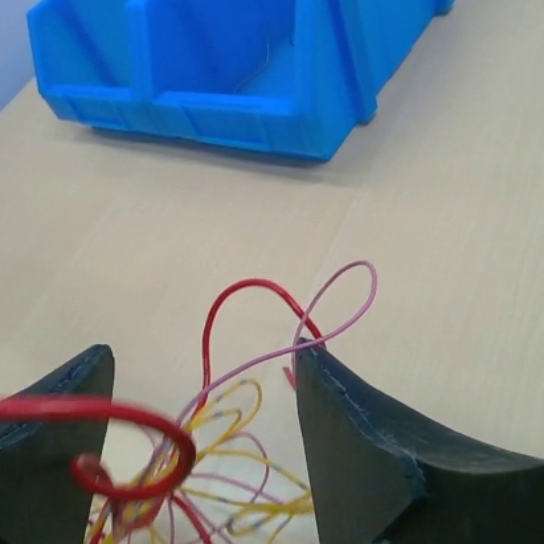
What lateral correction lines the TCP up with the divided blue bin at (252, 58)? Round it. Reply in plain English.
Something like 3 centimeters right.
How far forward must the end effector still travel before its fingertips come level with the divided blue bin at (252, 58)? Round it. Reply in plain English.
Estimated 37 centimeters.
